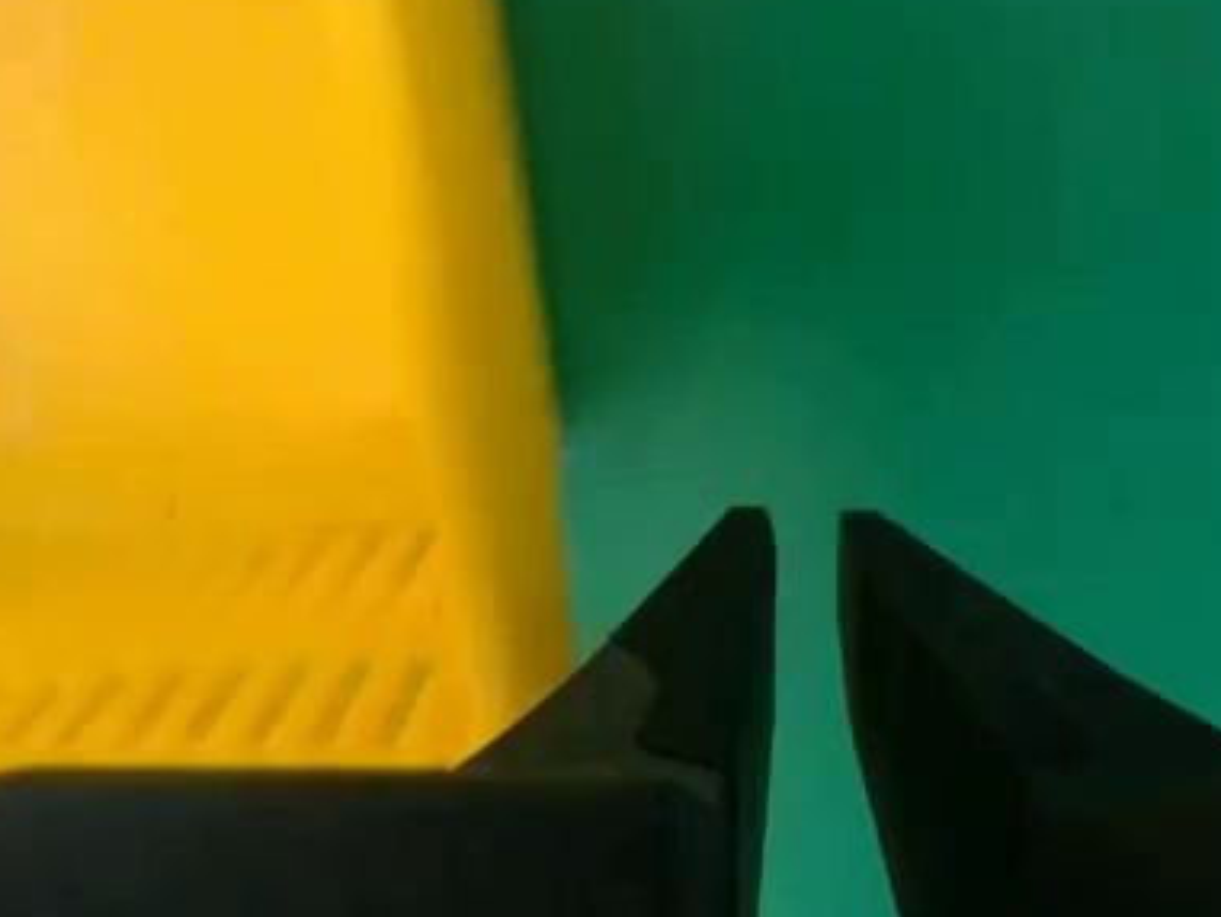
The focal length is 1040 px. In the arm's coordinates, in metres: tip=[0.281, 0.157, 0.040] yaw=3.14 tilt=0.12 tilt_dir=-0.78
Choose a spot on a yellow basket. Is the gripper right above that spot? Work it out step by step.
Yellow basket: pixel (116, 437)
Where the gripper would land: (803, 447)
Offset right in the picture ≈ -0.102 m
Offset up in the picture ≈ 0.000 m
Picture right, in the arm's axes = (cos(yaw), sin(yaw)) = (cos(3.14), sin(3.14)) = (-1.000, 0.002)
Picture up, in the arm's axes = (-sin(yaw), cos(yaw)) = (-0.002, -1.000)
Move = offset right * picture right + offset up * picture up = -0.102 * (-1.000, 0.002) + 0.000 * (-0.002, -1.000) = (0.102, 0.000) m
Target = tip + move = (0.281, 0.157) + (0.102, 0.000) = (0.383, 0.157) m
Length of the move = sqrt(0.102^2 + 0.000^2) = 0.102 m
Lined up (within 0.02 m)? 0.102 >= 0.02, so no
